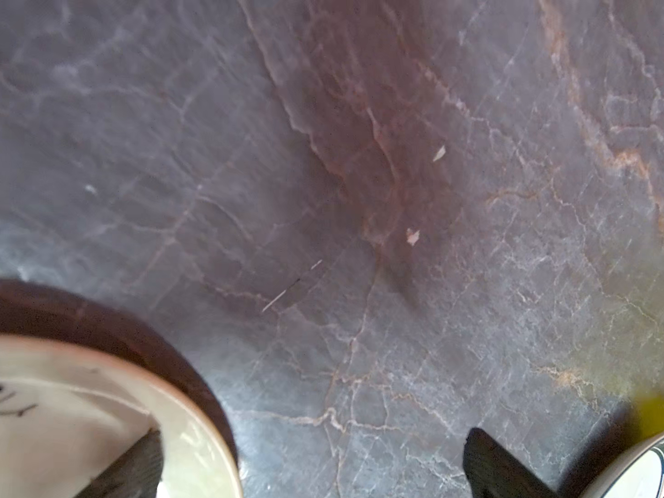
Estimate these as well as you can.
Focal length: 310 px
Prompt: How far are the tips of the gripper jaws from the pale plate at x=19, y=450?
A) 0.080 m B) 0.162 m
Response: A)

